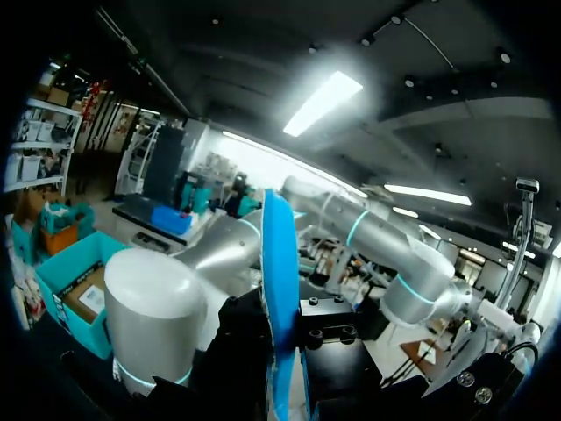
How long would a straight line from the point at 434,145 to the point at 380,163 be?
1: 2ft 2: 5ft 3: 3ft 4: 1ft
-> 2
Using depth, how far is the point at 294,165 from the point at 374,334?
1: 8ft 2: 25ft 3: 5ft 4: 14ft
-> 4
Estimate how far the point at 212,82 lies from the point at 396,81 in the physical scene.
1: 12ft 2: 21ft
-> 1
